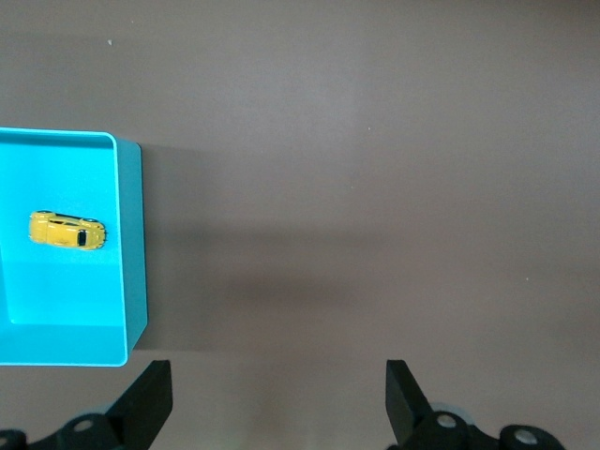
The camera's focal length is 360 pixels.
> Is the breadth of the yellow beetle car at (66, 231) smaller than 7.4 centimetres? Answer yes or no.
Yes
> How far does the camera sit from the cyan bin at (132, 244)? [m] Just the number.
0.520
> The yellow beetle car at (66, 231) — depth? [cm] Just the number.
52.1
